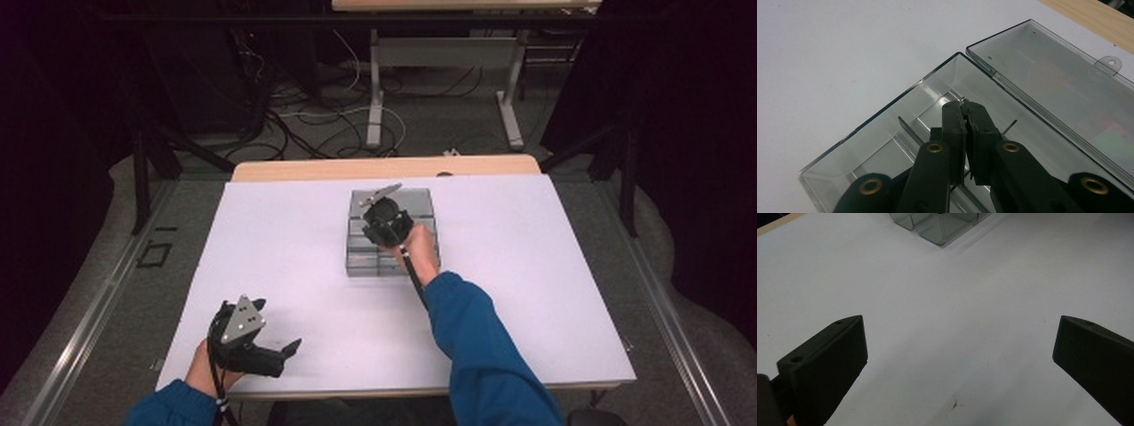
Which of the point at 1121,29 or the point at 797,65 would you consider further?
the point at 1121,29

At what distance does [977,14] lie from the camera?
8.58 inches

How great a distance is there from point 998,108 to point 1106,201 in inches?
4.47

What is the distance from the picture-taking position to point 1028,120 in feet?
0.52

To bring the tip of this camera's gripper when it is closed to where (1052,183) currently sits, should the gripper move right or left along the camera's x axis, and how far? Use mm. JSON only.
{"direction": "right", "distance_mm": 21}

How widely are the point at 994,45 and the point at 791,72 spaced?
0.641 ft

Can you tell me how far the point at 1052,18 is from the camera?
0.22 m

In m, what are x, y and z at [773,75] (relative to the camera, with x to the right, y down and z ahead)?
(-0.156, -0.028, 0.174)

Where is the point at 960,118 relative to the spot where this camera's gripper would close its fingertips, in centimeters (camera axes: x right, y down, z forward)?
(-0.2, -0.1, -2.3)

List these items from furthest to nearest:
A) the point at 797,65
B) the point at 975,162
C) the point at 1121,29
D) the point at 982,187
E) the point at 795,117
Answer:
the point at 1121,29, the point at 797,65, the point at 795,117, the point at 982,187, the point at 975,162

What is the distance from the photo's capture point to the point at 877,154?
147 millimetres

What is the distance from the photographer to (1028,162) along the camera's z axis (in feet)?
0.21

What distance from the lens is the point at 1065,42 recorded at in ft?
0.66

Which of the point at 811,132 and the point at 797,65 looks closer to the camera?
the point at 811,132

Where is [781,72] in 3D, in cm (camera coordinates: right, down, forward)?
(-15.0, -3.1, 17.6)

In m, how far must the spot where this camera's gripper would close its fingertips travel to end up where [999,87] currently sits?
0.04

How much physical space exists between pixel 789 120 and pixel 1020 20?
24.6cm

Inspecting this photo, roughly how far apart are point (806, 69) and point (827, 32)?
4.7cm

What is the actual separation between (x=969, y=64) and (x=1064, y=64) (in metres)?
0.12

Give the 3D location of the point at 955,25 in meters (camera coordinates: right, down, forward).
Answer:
(0.011, -0.088, 0.209)

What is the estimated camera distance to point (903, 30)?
0.667 feet

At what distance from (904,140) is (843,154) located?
4.6 centimetres

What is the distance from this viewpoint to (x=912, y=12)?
0.706 feet

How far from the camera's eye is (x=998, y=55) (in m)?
0.19

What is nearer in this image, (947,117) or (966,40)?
(947,117)

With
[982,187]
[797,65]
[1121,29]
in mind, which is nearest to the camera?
[982,187]

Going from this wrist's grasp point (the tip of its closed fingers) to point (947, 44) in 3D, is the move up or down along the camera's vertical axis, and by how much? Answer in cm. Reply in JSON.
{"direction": "up", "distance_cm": 7.0}
